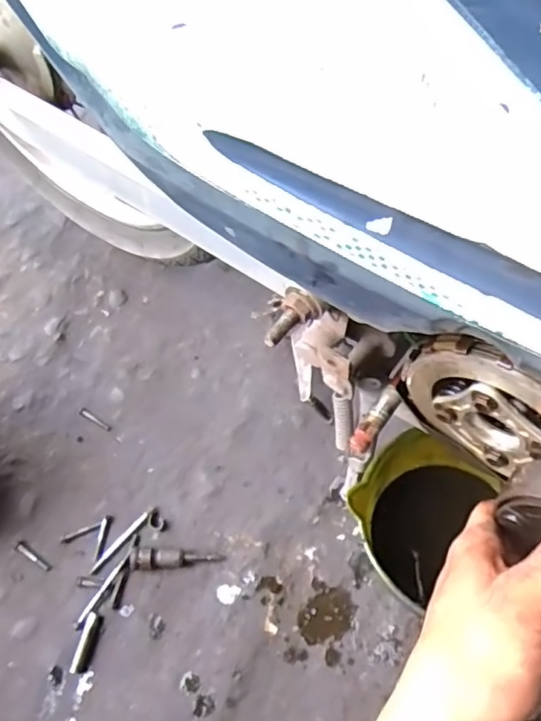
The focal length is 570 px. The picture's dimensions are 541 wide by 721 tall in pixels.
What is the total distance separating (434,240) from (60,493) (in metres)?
0.538

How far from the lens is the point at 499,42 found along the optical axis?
0.165 meters

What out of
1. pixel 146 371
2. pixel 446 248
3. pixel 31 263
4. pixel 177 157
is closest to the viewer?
pixel 446 248

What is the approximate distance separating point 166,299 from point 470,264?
566 mm

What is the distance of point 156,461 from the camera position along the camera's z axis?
62.9 cm

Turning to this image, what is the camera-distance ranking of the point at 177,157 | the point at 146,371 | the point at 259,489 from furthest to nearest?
the point at 146,371 > the point at 259,489 > the point at 177,157

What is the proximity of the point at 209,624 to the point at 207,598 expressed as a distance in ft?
0.074

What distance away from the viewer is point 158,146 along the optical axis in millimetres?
243

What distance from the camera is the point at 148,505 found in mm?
606

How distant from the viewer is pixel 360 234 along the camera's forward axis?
0.221 metres

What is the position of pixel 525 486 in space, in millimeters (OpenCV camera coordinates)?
(129, 64, 303)

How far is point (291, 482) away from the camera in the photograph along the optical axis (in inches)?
24.20

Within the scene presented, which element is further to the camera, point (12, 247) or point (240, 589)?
point (12, 247)

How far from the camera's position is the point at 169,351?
0.700 metres

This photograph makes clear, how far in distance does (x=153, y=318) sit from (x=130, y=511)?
0.242 metres

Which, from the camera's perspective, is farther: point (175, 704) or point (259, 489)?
point (259, 489)

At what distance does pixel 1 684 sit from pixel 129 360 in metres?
0.349

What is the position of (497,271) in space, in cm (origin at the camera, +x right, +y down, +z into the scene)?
(8.0, -3.2, 20.6)

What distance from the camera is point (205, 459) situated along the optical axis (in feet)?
2.067

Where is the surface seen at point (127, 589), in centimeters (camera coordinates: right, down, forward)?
(-14.1, 22.3, 56.9)

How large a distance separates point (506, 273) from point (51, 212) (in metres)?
0.739

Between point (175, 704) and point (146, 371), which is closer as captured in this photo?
point (175, 704)

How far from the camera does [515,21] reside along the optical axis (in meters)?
0.162
